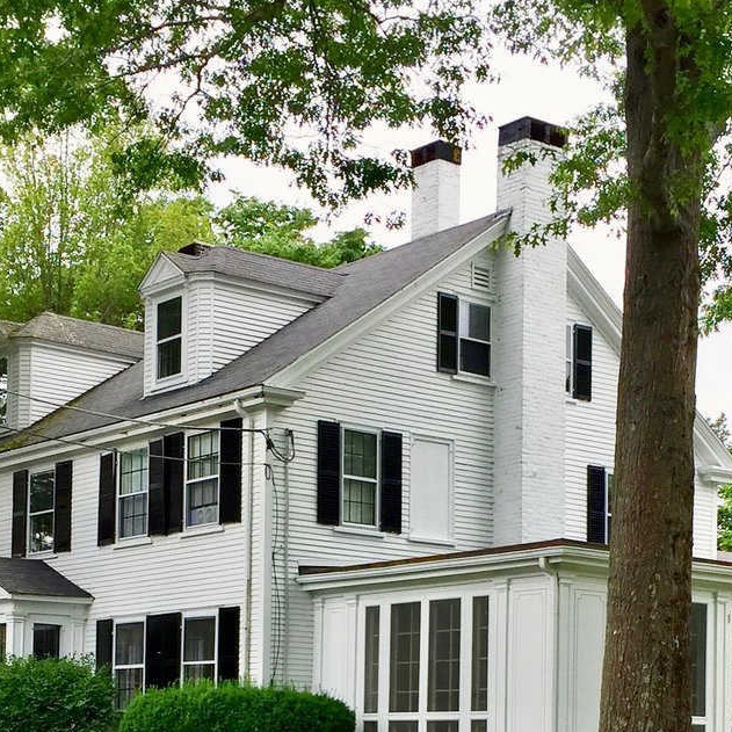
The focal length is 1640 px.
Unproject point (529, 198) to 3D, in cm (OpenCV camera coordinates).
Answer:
(268, -274, 2704)

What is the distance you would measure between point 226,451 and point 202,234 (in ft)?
68.8

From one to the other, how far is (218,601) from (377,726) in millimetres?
3225

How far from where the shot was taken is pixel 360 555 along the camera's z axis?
80.2 ft

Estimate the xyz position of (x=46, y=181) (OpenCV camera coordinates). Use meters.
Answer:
(-8.37, -4.83, 43.45)

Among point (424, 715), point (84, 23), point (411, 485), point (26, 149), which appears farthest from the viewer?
point (26, 149)

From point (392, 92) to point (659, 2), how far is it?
480 cm

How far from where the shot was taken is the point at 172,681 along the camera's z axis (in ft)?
79.9

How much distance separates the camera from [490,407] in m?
26.6

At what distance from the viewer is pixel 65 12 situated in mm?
14806

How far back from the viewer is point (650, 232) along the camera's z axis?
13.5 meters

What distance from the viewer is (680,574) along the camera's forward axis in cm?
1295

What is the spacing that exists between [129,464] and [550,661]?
9.21 meters

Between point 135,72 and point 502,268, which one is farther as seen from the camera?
point 502,268

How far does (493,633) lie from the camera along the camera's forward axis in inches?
800

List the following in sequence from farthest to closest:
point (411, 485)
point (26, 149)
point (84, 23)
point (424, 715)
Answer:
point (26, 149) → point (411, 485) → point (424, 715) → point (84, 23)

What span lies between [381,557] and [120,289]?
19.8m

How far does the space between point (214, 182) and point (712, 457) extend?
575 inches

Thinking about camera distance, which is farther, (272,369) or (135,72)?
(272,369)

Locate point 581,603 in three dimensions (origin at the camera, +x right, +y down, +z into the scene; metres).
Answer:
(2.64, 2.91, 19.92)

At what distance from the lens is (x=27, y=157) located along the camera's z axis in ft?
142

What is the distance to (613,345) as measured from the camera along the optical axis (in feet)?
93.9
